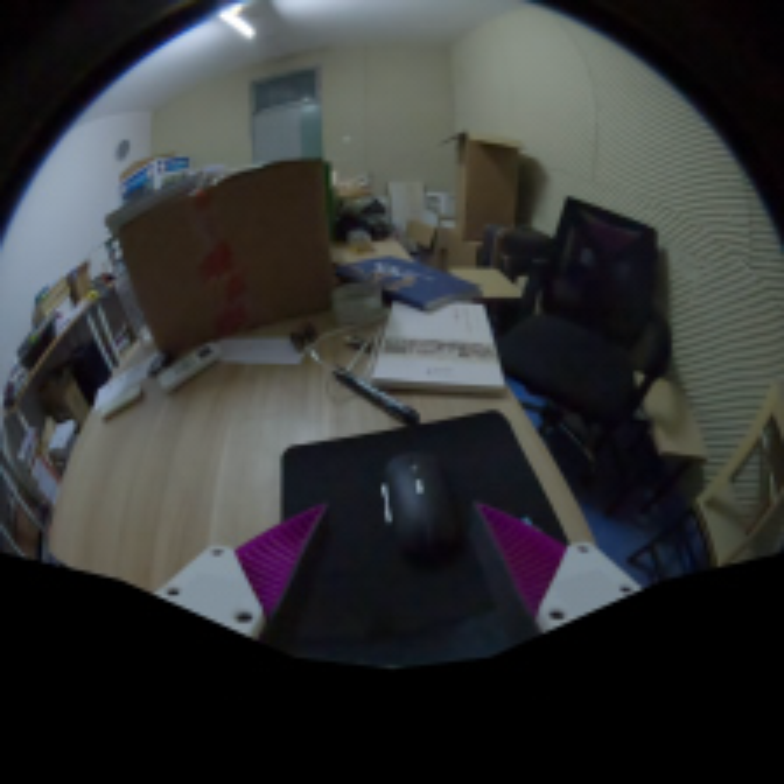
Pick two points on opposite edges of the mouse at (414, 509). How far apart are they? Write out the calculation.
Real size ≈ 5.2 cm
Opposite edges: (388, 518), (448, 498)
Size in the image = √((448 - 388)² + (518 - 498)²) = 63 px
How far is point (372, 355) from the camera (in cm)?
45.5
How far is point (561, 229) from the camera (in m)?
0.993
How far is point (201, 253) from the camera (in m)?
0.422
